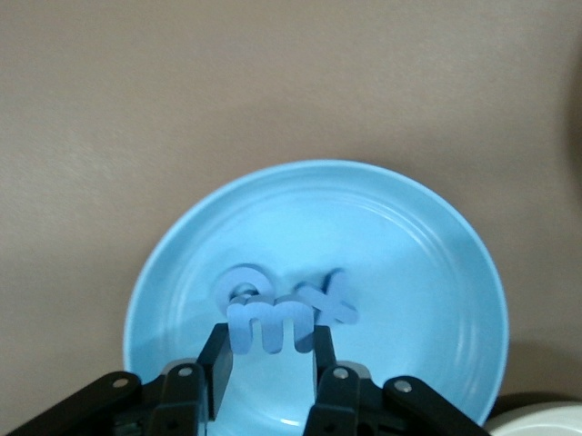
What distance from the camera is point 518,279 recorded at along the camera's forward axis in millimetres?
208

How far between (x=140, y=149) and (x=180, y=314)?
9.0cm

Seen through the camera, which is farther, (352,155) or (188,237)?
(352,155)

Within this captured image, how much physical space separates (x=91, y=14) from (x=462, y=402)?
284 millimetres

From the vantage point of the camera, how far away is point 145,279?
0.166 meters

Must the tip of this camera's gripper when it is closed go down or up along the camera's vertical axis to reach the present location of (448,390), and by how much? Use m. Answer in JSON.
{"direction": "down", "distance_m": 0.034}

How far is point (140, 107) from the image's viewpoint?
18.1 centimetres

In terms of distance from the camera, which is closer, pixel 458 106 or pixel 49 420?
pixel 49 420

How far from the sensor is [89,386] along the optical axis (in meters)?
0.107

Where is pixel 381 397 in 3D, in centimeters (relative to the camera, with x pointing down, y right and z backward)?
(5.6, 2.8, -11.1)

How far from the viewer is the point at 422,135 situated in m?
0.192

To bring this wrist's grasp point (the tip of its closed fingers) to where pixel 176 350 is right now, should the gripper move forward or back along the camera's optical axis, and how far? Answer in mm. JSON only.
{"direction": "forward", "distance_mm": 26}

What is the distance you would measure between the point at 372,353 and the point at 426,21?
7.31 inches

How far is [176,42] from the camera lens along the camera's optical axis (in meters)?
0.177

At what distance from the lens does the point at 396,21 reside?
183mm

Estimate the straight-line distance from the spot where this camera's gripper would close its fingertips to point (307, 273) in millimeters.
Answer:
49

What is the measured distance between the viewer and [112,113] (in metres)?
0.180

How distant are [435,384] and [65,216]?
227 millimetres

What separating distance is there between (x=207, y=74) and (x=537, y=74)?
0.586 ft

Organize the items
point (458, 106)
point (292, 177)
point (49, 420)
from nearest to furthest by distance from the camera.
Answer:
1. point (49, 420)
2. point (292, 177)
3. point (458, 106)

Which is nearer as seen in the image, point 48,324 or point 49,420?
point 49,420

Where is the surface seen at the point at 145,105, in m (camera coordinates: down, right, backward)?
(-0.060, -0.077, -0.181)

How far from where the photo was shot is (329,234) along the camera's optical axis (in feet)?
0.627

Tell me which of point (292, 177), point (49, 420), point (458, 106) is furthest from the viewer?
point (458, 106)

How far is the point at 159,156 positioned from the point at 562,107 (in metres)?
0.223

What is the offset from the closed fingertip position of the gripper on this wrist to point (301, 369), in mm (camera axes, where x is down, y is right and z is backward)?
(24, 15, -40)

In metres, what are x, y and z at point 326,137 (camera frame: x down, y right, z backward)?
(-0.045, 0.018, -0.189)
